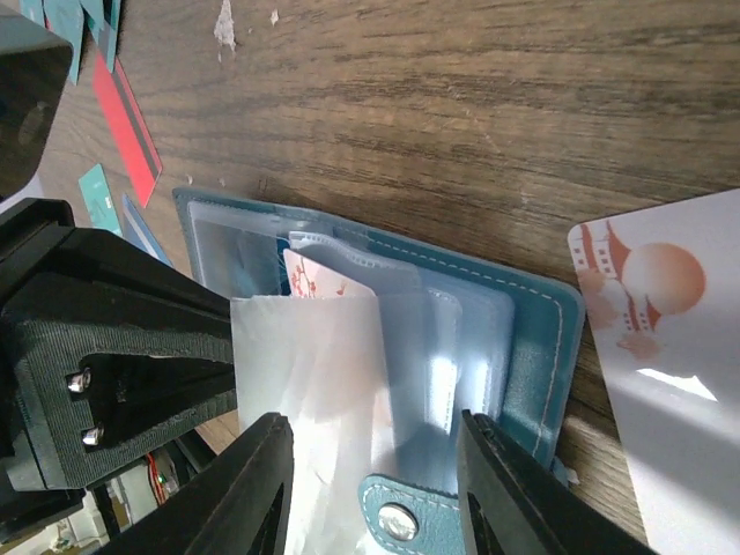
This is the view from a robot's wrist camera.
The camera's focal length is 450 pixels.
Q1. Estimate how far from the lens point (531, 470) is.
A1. 68 mm

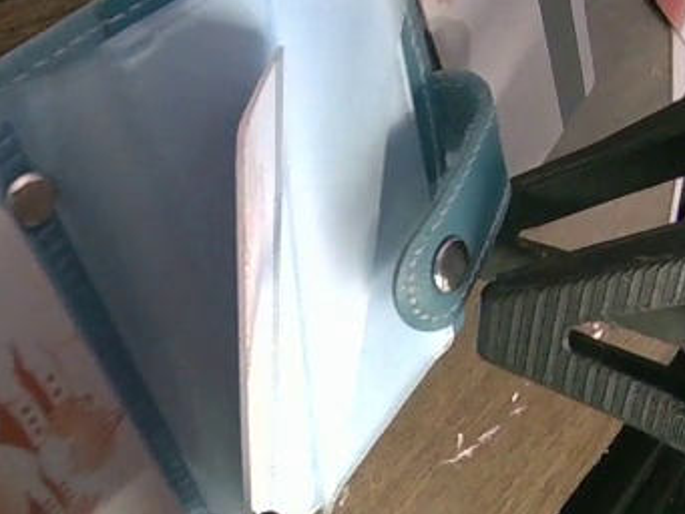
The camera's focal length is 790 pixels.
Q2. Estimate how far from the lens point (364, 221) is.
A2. 135 mm

